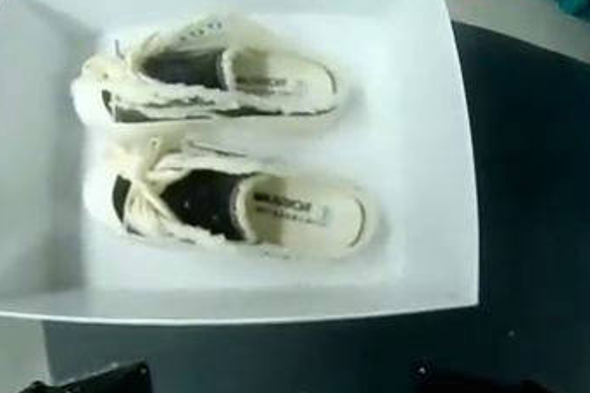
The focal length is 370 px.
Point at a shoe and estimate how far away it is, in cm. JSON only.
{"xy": [157, 188], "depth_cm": 26.9}
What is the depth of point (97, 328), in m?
0.342
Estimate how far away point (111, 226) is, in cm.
29.7
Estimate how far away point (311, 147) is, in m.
0.340
